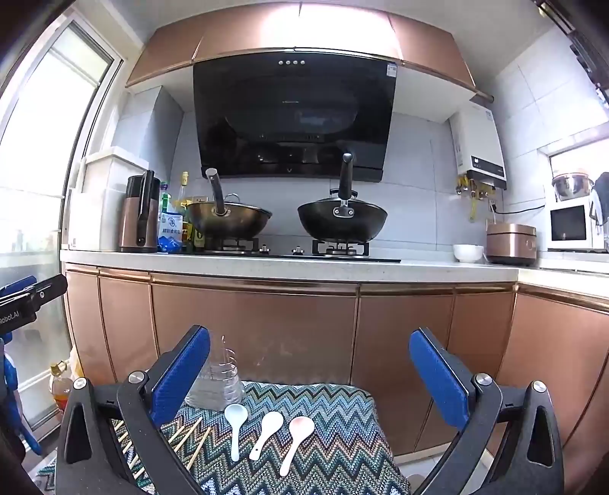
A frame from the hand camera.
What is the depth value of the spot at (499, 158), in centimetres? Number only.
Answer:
98.5
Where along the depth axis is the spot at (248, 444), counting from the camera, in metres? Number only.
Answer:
0.332
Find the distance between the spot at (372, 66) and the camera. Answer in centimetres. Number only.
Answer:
70.6
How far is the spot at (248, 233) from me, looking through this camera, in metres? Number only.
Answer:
0.827
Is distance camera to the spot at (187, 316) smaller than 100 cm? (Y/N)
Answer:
Y
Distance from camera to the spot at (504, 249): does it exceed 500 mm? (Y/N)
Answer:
Y
